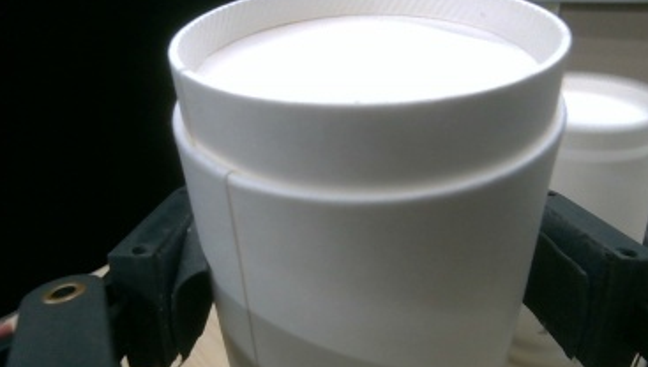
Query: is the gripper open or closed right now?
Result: It's partly open, with its jaws apart on either side of an object.
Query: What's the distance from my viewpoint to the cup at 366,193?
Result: 4.7 centimeters
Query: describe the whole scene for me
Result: A white cup with a recessed white top fills most of the view, with black gripper jaws on its left and right. Another white cup-like container is partly visible behind it on the right. The upper left background is very dark, and a bit of light wood-colored surface shows near the bottom.
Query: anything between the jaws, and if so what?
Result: Yes, a white cup with a band or sleeve around it is between the jaws.
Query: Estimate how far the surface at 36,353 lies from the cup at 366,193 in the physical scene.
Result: 4.9 centimeters
